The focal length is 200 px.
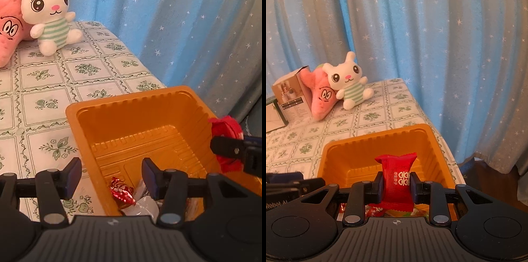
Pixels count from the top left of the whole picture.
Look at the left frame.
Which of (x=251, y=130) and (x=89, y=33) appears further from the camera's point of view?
(x=251, y=130)

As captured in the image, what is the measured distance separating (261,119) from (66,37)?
1.10m

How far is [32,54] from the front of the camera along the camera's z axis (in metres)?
0.39

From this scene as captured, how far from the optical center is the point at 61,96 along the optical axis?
1.083 feet

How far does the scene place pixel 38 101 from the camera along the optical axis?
308 mm

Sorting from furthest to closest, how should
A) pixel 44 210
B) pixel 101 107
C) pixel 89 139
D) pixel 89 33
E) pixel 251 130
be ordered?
pixel 251 130 > pixel 89 33 > pixel 89 139 > pixel 101 107 > pixel 44 210

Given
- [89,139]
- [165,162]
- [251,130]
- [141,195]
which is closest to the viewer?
[141,195]

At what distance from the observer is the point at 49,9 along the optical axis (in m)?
0.33

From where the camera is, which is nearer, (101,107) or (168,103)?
(101,107)

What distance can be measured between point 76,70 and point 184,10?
0.51 metres

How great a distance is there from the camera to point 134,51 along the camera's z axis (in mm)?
793

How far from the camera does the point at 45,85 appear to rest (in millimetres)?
337

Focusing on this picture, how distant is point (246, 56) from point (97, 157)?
95.0 centimetres

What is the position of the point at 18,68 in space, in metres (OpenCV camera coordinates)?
(-0.232, -0.128, 0.351)

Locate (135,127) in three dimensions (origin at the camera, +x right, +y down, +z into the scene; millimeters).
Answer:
(7, -6, 311)

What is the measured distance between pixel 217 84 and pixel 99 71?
825 mm

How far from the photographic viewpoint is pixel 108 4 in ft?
1.96

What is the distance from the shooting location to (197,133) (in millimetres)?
315

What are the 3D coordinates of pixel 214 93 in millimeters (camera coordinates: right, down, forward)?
(475, -204, 1048)

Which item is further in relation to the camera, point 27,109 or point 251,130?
point 251,130

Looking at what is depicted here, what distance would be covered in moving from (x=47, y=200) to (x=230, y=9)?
97.5 centimetres

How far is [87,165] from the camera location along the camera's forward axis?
7.75 inches
